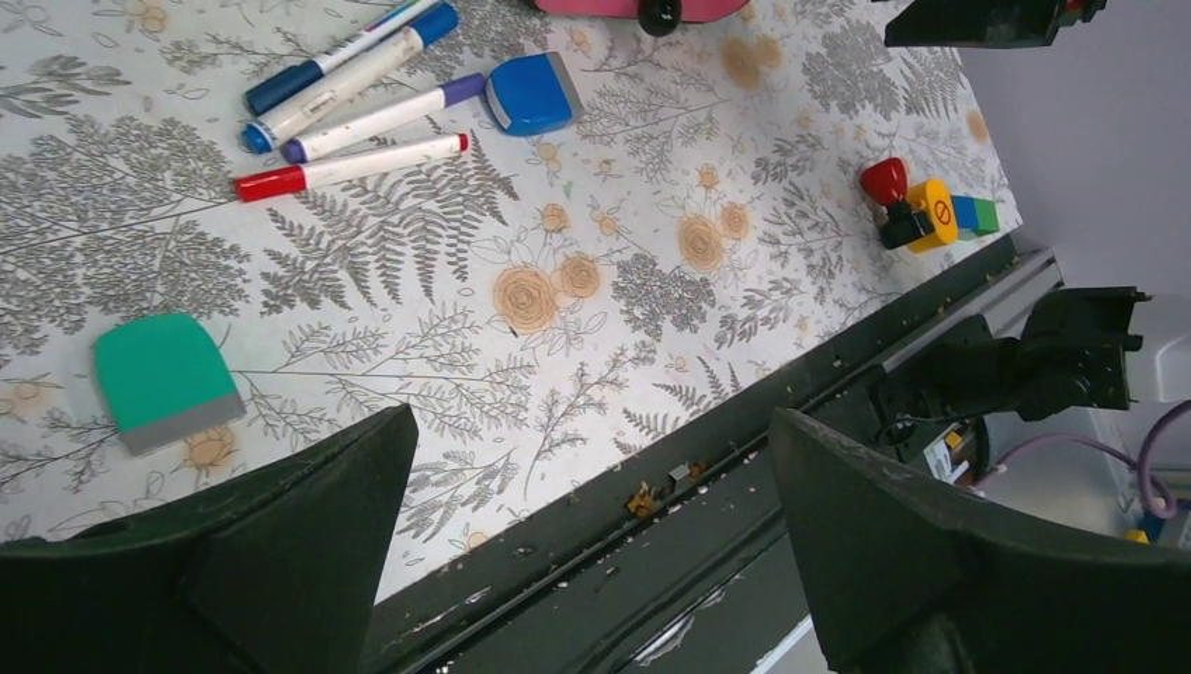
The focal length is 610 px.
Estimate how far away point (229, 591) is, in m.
0.075
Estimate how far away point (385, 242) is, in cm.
32.1
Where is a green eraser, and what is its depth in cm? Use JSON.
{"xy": [163, 375], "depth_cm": 24.5}
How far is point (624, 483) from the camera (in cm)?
38.6
